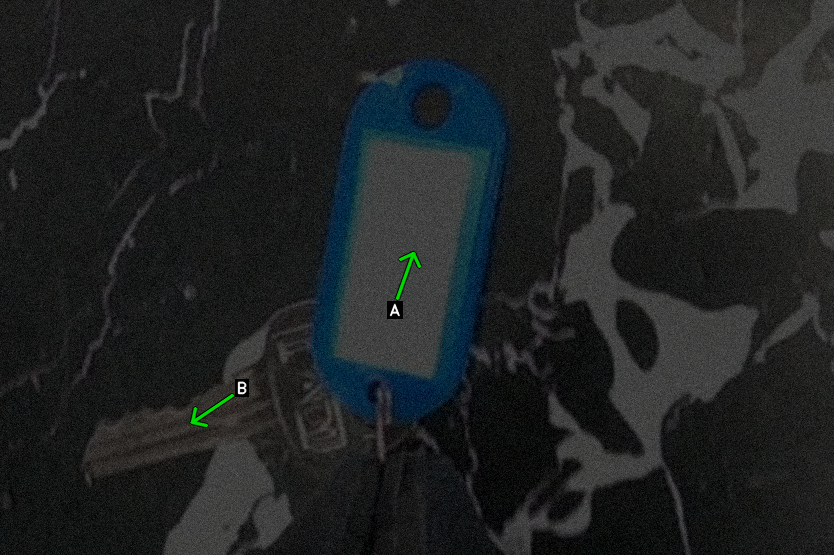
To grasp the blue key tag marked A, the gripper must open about 2 centimeters.
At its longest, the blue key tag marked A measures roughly 4 centimeters.
